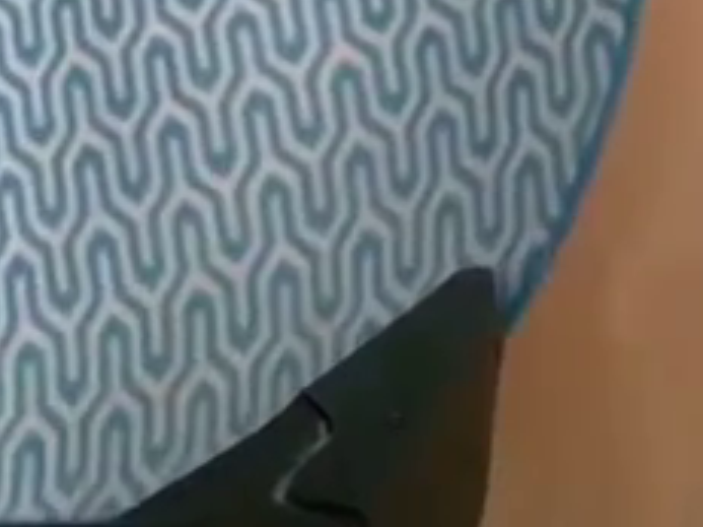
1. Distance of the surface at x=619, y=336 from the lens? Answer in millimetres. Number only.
137
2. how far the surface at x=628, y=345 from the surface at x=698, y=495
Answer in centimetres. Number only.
2.2
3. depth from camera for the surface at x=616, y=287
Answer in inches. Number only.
5.4
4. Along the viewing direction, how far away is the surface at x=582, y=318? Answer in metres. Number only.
0.139
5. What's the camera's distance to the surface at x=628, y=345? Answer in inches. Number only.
5.4
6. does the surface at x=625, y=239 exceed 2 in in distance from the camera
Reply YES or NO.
YES
